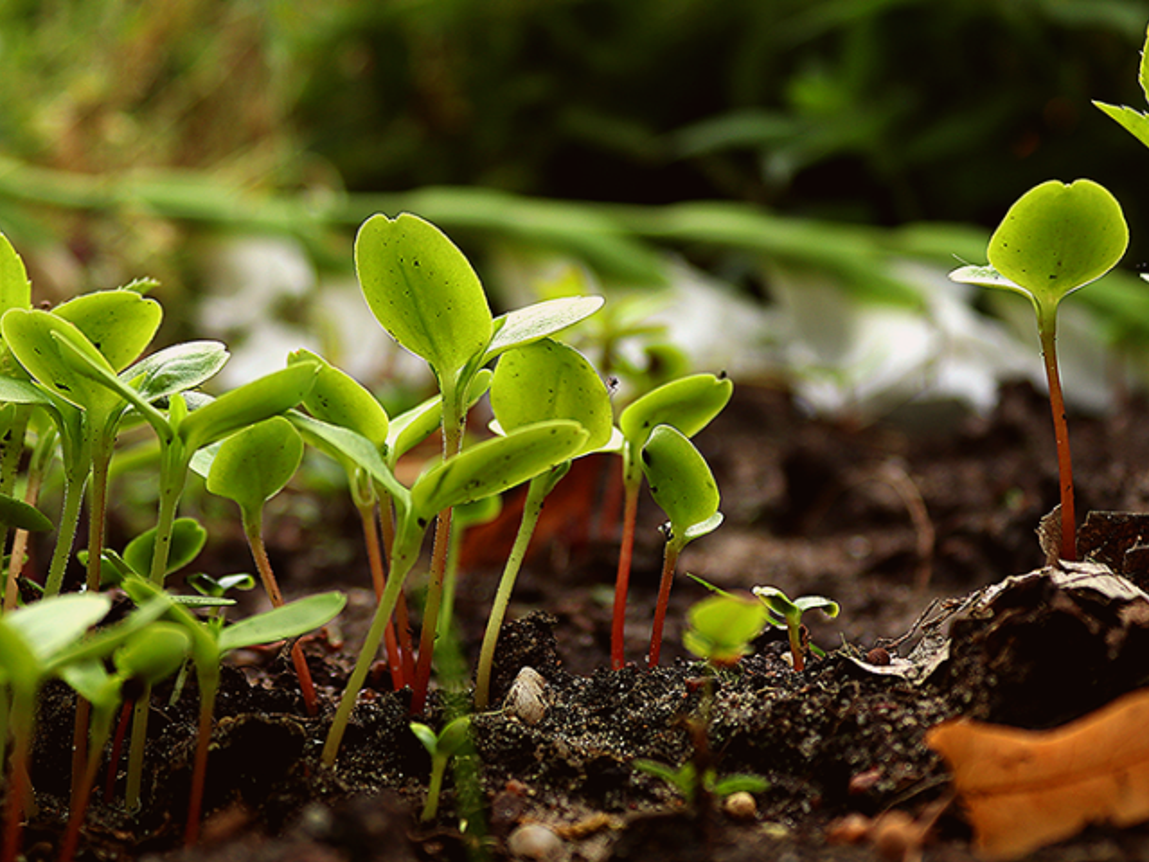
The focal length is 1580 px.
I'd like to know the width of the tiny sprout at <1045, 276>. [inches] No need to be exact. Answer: It's about 1 in across.
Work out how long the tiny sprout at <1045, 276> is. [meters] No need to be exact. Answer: Probably 0.05 m.
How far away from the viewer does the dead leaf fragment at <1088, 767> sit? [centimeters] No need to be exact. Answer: Its depth is about 18 cm.
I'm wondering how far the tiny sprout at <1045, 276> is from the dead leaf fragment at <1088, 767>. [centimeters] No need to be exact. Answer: My estimate is 7 cm.
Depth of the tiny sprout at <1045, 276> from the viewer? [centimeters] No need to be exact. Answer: 22 cm or so.
